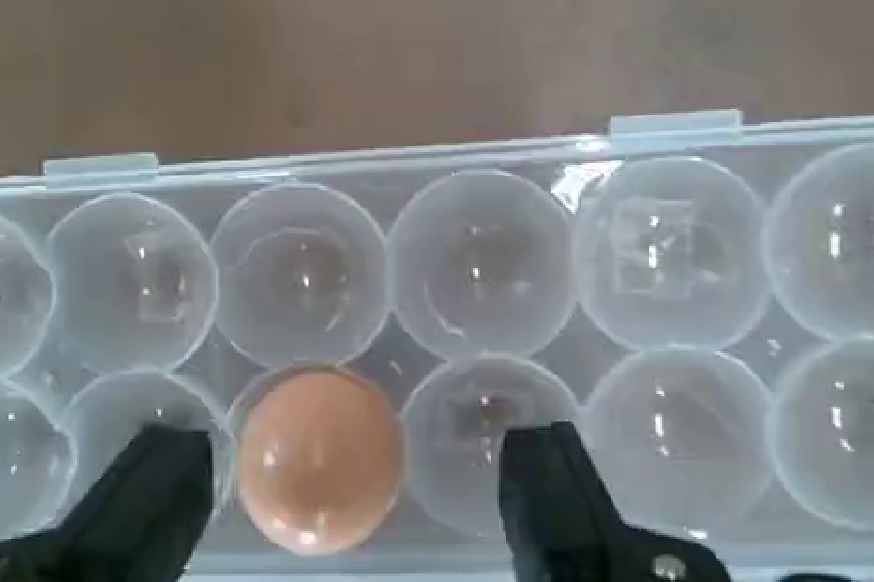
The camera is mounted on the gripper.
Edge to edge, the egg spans 4.1 cm.
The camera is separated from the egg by 17.5 cm.
